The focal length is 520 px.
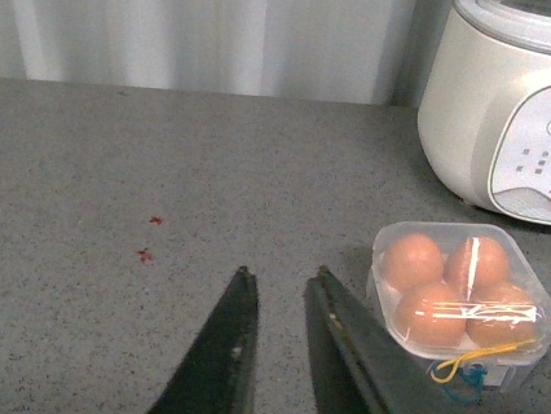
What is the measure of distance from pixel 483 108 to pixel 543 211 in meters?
0.107

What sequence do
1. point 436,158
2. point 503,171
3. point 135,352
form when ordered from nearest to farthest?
point 135,352
point 503,171
point 436,158

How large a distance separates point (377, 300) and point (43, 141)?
411 mm

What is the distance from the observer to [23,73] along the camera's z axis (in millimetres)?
705

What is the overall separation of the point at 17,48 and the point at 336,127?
1.502ft

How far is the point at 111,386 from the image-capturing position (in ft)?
1.036

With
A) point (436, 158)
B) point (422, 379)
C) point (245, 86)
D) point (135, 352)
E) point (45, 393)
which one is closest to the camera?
point (422, 379)

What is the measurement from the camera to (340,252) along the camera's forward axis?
449mm

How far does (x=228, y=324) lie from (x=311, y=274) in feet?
1.130

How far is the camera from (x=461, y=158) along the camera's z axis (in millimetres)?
484

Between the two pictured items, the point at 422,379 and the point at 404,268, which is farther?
the point at 404,268

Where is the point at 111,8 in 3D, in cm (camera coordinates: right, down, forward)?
(-21.4, -26.0, 64.5)

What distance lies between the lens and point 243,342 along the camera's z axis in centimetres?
7.7

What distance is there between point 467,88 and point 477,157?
0.201 ft

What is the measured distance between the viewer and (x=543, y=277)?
1.487 ft

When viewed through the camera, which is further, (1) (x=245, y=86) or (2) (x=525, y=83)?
(1) (x=245, y=86)

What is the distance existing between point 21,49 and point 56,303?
472 millimetres

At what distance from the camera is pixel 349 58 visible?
0.683m

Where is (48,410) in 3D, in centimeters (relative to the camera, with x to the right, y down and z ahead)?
(-13.3, 11.9, 29.7)

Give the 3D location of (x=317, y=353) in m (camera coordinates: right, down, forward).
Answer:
(0.007, 0.025, 0.091)

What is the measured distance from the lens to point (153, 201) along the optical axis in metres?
0.486

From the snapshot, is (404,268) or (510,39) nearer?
(404,268)

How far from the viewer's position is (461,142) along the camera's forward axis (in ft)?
1.571
